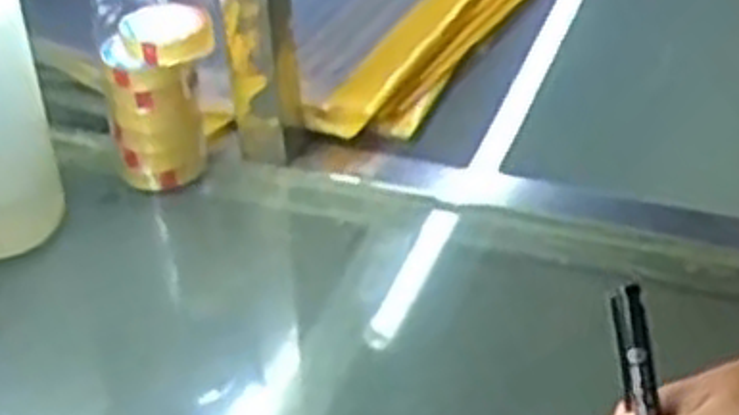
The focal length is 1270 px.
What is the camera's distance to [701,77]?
68.44 inches

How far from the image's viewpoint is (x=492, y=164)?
121.0cm

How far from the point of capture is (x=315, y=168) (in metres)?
0.74

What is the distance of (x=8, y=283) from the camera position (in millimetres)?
671

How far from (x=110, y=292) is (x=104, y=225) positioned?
0.135 feet

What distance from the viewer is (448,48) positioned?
2.786 ft

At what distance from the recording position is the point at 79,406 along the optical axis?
72.8cm

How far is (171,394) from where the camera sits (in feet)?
2.59

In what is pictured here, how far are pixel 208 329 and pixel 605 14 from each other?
900mm

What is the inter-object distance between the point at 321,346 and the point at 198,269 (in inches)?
6.36

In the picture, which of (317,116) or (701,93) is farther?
(701,93)

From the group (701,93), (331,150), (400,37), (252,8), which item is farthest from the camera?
(701,93)

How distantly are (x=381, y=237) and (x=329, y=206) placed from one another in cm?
3.7

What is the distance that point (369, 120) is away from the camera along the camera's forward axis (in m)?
0.76

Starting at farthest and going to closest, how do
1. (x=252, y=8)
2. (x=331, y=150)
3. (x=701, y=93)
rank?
1. (x=701, y=93)
2. (x=331, y=150)
3. (x=252, y=8)

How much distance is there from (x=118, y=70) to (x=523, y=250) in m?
0.24

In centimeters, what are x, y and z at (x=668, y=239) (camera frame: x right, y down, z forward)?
(16.1, 1.7, 67.7)

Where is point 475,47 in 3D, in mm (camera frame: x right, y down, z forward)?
(71, -108, 858)

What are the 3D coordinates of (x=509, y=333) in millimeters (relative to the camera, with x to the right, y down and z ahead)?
(70, 62, 626)

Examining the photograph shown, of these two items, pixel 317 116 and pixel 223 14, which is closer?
pixel 223 14

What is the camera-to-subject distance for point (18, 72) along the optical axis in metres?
0.63

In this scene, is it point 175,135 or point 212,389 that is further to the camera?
point 212,389
